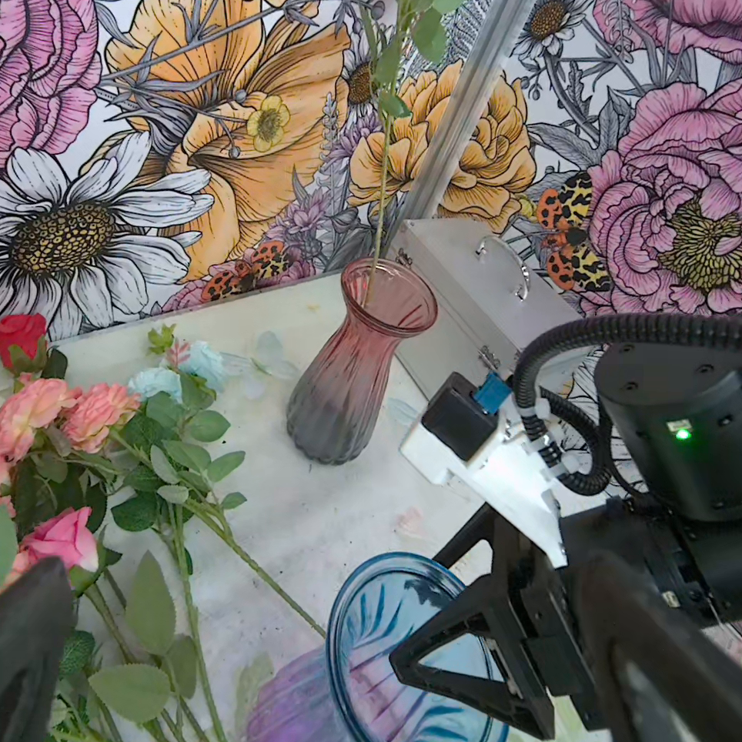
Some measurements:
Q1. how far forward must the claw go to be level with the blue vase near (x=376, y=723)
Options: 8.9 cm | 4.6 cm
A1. 8.9 cm

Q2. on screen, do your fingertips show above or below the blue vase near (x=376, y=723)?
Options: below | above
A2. above

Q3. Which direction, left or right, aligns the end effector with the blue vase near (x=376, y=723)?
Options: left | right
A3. right

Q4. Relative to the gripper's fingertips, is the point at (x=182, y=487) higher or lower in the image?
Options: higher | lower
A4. higher

